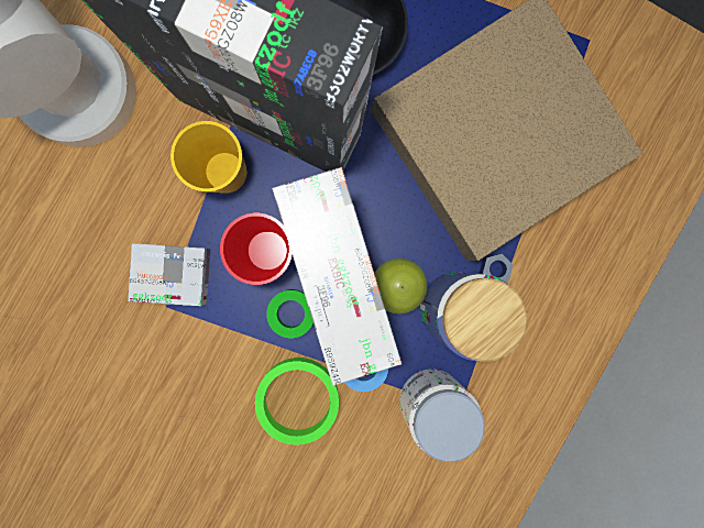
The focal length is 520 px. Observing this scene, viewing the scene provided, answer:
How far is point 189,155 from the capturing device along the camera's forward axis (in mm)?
554

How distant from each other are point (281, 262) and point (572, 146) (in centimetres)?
35.1

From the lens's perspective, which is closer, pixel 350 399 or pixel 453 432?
pixel 453 432

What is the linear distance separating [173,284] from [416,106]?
33.2 cm

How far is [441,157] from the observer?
1.860 feet

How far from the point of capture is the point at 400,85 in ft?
1.85

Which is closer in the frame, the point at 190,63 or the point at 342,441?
the point at 190,63

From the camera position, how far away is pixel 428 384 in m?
0.55

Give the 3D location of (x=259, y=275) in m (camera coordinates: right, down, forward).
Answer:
(-0.100, 0.012, 0.561)

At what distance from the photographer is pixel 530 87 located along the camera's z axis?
57.0 cm

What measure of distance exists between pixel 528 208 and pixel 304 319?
27.9 centimetres

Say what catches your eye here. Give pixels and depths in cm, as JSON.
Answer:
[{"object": "jar", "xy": [441, 416], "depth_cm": 51.5}, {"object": "cup", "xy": [208, 157], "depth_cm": 59.8}, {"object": "box", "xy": [505, 129], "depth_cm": 56.9}]

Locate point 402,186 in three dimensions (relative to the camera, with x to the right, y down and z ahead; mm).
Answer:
(59, -92, 617)

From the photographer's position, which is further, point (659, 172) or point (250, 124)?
point (659, 172)

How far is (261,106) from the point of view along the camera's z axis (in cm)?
43.6

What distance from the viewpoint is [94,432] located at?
608mm

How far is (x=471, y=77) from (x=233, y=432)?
48.7cm

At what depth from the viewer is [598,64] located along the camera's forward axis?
2.054ft
